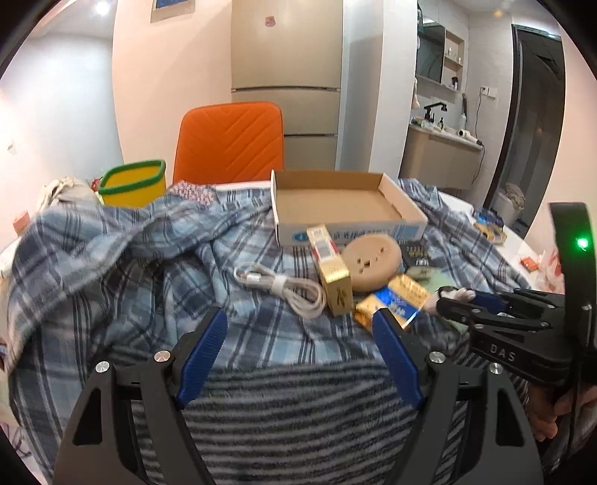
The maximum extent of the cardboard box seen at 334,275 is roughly 0.10 m.
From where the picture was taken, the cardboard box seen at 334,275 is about 0.20 m away.
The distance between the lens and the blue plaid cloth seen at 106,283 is 0.17 m.
